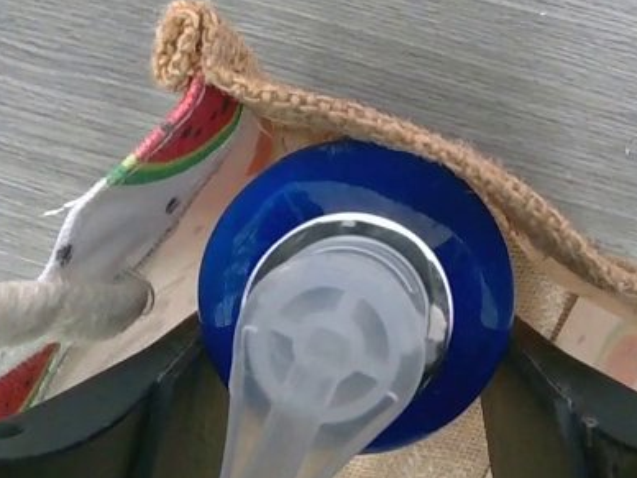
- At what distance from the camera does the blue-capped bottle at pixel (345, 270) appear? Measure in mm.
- Roughly 99 millimetres from the viewpoint.
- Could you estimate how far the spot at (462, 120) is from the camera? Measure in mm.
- I'd estimate 238 millimetres.
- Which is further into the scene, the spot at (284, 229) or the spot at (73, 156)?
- My answer is the spot at (73, 156).
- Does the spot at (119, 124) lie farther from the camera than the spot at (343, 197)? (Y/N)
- Y
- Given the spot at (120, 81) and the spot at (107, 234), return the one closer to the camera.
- Closer: the spot at (107, 234)
